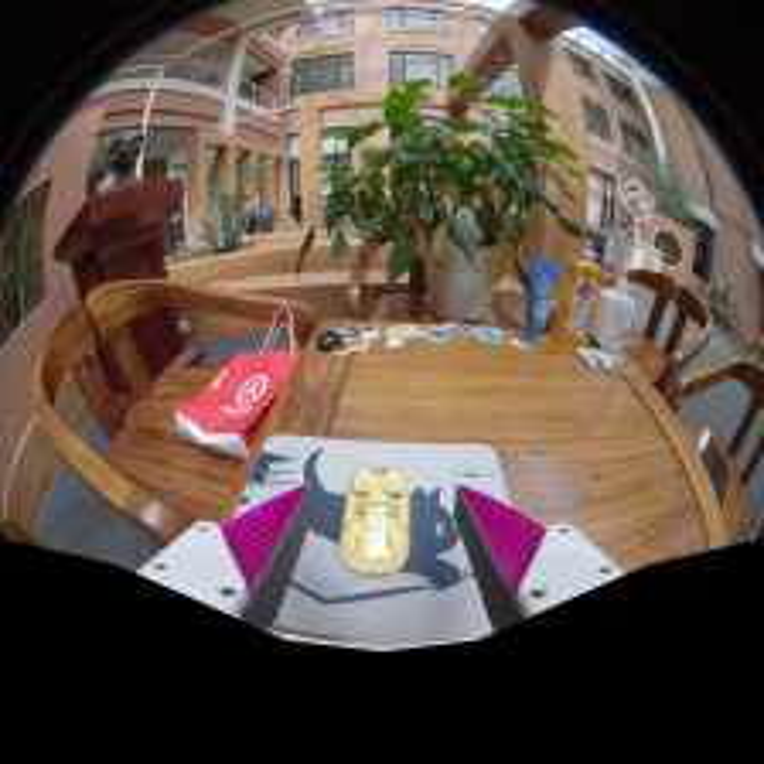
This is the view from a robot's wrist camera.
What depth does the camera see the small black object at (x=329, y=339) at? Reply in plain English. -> Relative to the camera, the small black object at (x=329, y=339) sits at a depth of 48.9 centimeters.
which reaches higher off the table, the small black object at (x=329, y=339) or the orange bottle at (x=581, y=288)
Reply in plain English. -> The one that's taller is the orange bottle.
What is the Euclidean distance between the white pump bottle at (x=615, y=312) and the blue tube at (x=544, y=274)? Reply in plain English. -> Taking depth into account, the white pump bottle at (x=615, y=312) and the blue tube at (x=544, y=274) are 19.7 centimeters apart.
